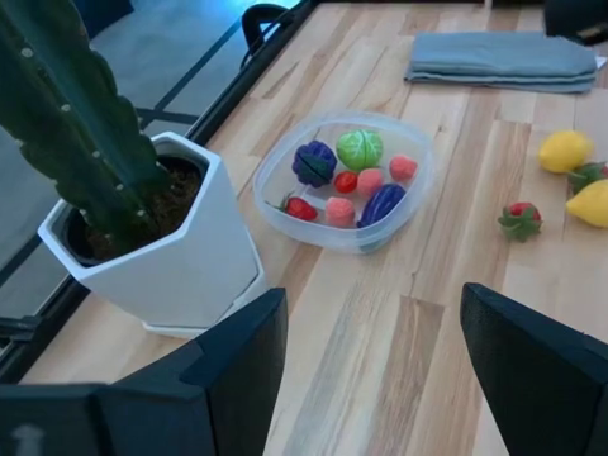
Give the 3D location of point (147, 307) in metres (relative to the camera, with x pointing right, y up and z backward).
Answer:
(-0.123, -0.063, -0.334)

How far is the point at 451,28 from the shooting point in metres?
0.63

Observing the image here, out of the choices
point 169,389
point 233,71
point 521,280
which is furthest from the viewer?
point 233,71

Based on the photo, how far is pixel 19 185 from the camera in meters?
2.14

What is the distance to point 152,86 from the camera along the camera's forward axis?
2487mm

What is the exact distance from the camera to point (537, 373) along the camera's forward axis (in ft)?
0.23

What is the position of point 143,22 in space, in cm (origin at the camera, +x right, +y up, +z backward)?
(-117.9, 152.5, -312.9)

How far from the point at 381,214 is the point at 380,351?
5.02 inches

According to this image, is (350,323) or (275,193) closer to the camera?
(350,323)

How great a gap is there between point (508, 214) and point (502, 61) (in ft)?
0.90

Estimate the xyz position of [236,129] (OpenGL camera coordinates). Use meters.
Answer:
(-0.093, 0.137, -0.584)

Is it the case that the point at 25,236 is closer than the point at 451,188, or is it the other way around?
the point at 451,188

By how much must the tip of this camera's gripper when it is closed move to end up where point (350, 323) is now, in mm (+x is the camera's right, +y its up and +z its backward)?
(24, -66, -257)

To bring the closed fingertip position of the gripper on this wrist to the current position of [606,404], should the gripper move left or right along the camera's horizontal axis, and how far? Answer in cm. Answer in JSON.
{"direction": "right", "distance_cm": 2.3}

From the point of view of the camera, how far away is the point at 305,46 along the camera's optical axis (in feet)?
2.25

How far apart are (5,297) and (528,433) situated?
202.3 centimetres

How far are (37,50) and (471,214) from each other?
0.37m

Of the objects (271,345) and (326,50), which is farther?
(326,50)

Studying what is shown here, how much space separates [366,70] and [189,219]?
43.0cm

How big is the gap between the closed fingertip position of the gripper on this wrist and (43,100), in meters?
0.21

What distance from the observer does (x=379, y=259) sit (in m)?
0.40

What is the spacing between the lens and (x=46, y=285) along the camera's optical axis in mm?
1671

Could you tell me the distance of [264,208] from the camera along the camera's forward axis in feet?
1.36

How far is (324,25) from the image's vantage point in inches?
28.26

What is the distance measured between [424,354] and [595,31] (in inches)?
10.75

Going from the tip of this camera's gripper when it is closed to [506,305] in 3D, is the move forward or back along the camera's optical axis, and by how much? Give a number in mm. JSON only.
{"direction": "back", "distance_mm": 22}

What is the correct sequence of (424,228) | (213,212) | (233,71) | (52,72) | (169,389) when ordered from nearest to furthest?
(169,389), (52,72), (213,212), (424,228), (233,71)
